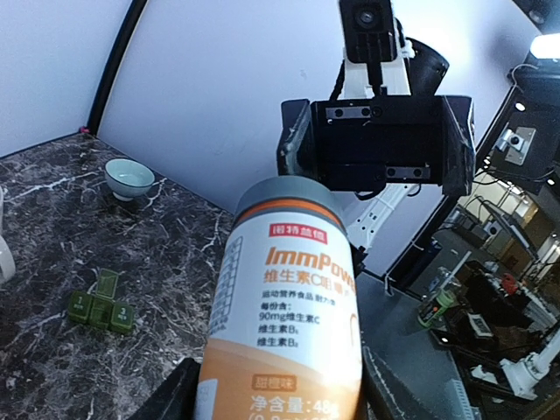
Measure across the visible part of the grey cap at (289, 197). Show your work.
True size: about 4.0 cm
Edge pixels: (241, 197), (334, 197)
Size in the image = 334 - 241 = 93 px
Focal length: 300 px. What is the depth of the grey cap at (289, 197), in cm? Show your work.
Depth = focal length * true size / size in the image = 300 * 4.0 / 93 = 12.9 cm
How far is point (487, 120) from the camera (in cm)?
65.0
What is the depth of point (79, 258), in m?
0.398
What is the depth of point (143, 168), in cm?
61.2
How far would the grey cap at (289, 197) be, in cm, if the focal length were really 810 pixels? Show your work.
Depth = focal length * true size / size in the image = 810 * 4.0 / 93 = 34.8 cm
